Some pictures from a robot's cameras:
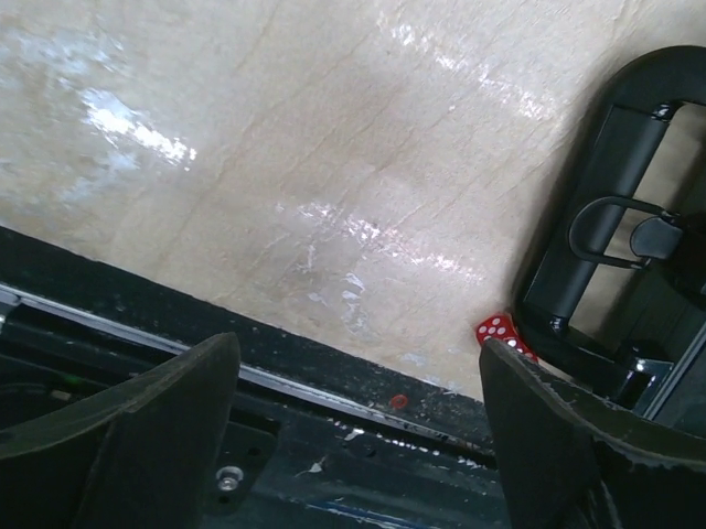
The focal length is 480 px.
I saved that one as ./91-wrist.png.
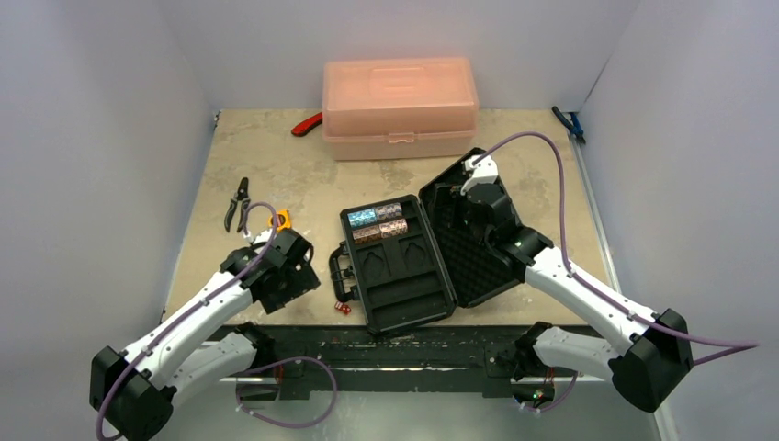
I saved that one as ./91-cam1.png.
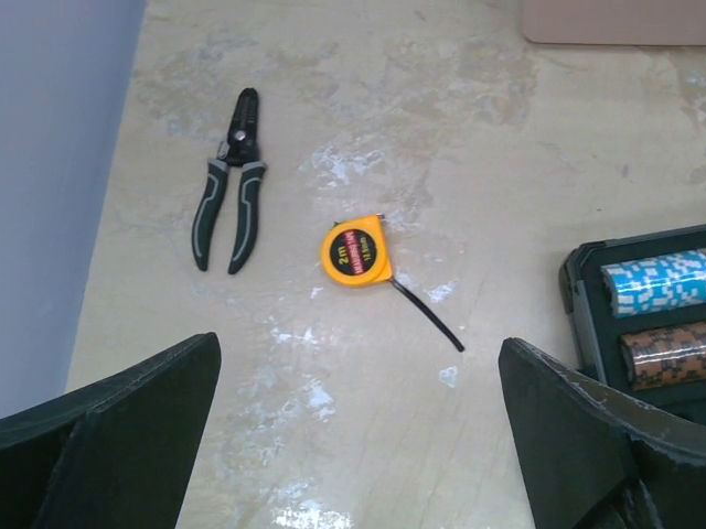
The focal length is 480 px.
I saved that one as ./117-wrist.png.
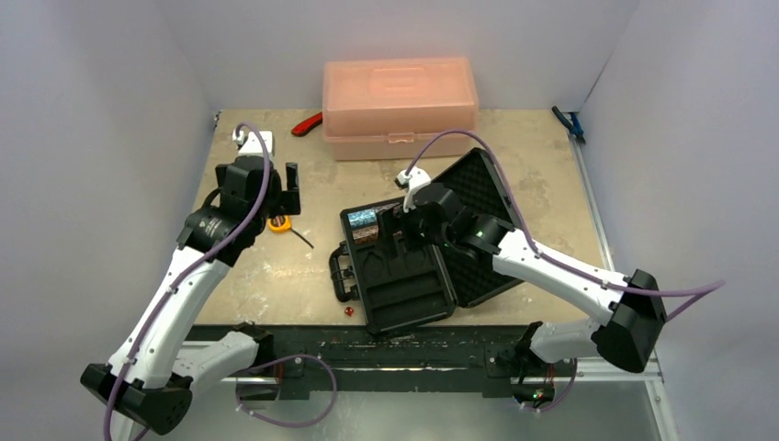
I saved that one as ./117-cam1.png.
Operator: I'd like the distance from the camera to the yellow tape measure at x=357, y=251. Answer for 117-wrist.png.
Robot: 39.9 cm
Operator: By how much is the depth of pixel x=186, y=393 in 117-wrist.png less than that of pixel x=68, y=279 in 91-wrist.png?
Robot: 8.4 cm
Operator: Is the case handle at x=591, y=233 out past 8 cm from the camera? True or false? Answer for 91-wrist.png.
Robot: true
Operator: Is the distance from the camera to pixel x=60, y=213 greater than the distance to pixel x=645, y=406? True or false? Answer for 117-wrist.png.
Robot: true
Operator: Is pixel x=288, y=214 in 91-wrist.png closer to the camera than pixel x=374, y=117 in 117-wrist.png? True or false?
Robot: true
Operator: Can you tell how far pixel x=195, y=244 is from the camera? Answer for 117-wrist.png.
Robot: 43.4 cm
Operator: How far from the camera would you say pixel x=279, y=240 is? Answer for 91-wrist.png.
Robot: 20.4 cm
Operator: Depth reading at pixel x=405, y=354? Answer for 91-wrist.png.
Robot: 23.8 cm
